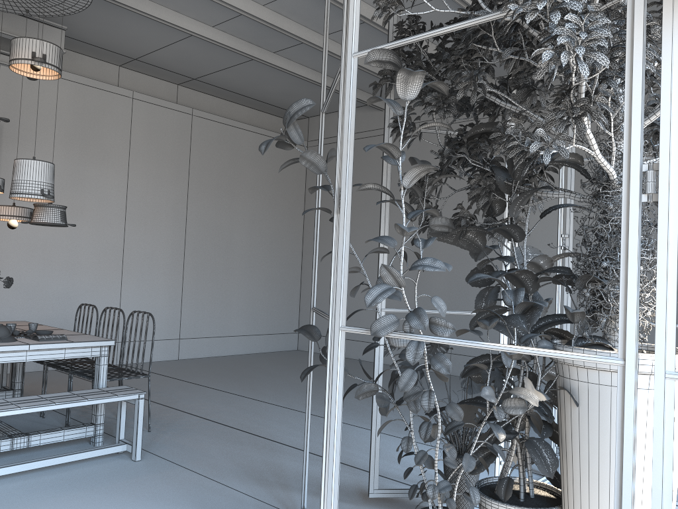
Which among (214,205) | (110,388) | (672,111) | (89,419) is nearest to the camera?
(672,111)

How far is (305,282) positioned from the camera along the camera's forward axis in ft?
35.4

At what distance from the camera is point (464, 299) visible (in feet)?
28.1

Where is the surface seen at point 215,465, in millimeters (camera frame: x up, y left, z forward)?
(-1466, 859, 4083)

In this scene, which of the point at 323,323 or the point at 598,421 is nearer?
the point at 598,421

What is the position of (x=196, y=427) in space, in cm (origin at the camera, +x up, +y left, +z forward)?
(-149, 123, 508)

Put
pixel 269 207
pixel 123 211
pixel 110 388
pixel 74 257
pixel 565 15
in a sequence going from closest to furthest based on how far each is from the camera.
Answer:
pixel 565 15 < pixel 110 388 < pixel 74 257 < pixel 123 211 < pixel 269 207

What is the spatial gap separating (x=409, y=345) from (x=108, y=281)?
22.3ft

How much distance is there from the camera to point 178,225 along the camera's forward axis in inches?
351

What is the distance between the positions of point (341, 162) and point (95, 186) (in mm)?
6436

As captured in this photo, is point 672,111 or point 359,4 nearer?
point 672,111

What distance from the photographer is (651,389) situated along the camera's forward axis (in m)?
2.31

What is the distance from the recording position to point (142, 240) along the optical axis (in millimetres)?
8475

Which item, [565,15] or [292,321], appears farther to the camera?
[292,321]

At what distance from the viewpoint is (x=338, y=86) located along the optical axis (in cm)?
885

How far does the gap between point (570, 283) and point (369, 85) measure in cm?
161

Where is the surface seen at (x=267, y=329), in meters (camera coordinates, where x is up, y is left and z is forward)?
(-1.30, 1.24, 10.27)

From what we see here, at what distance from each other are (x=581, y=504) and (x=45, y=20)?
23.7 feet

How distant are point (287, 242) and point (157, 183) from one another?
2758 millimetres

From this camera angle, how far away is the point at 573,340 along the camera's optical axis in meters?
2.56

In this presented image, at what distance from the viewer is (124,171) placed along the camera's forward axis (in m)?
8.27

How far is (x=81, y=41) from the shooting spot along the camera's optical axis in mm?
7801

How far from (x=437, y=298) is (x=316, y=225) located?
1176mm
